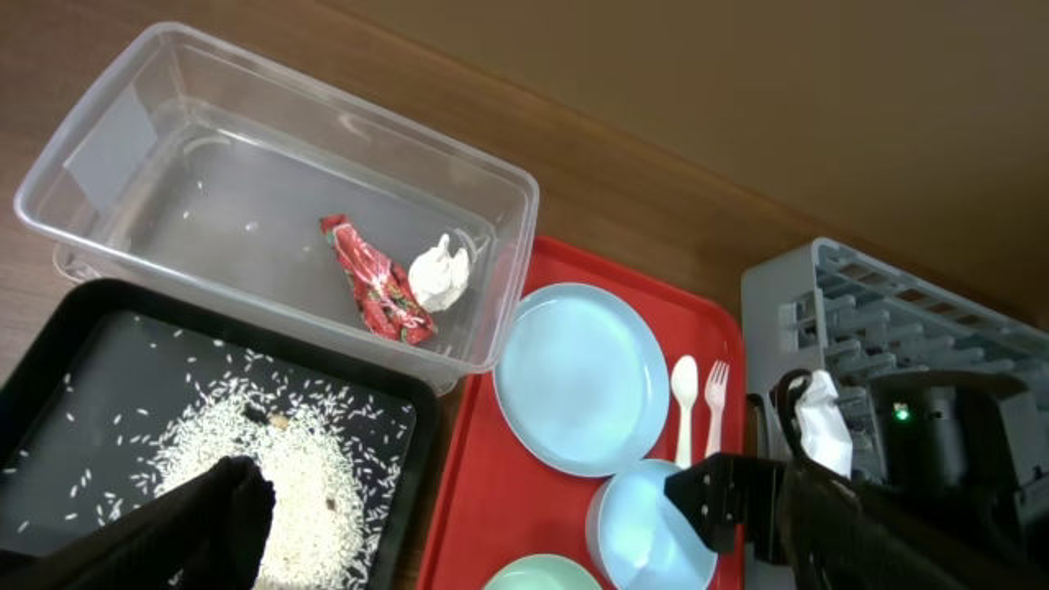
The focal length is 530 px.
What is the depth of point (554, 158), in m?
0.61
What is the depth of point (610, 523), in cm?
47.4
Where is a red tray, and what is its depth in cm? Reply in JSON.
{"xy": [512, 502], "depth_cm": 45.4}
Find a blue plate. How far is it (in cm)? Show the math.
Pixel: (581, 369)
Edge pixels: (553, 466), (616, 297)
Size in the image = sqrt((616 - 553)^2 + (466 - 297)^2) = 180 px
True size: about 18.0 cm
Distance from the camera = focal length * true size / size in the image = 530 * 18.0 / 180 = 53.0 cm
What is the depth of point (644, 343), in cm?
54.4
